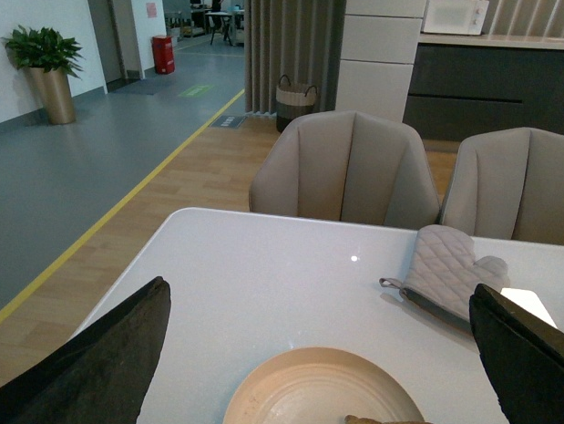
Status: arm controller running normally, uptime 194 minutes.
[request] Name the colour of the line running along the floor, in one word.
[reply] Yellow
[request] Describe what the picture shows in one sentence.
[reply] Two dark gripper fingers reach over a white table with a round plate and a quilted oven mitt on it, with padded chairs, dark cabinets and a potted plant beyond.
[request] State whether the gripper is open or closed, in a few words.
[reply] It is open.
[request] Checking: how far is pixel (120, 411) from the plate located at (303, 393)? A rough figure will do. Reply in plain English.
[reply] The distance from pixel (120, 411) to the plate located at (303, 393) is 42 cm.
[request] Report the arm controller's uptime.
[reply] The arm controller's uptime is 194 minutes.
